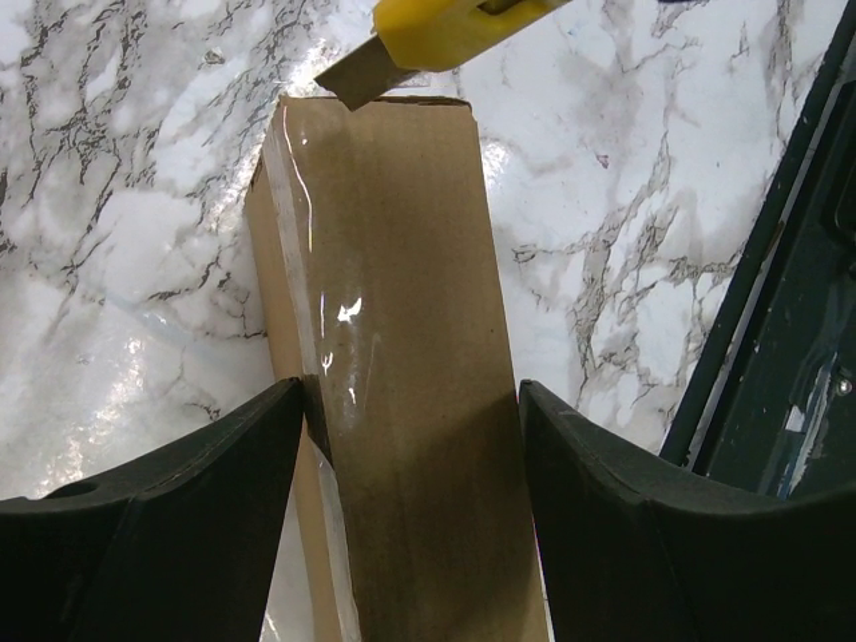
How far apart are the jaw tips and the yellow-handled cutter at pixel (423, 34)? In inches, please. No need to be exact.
approx 4 inches
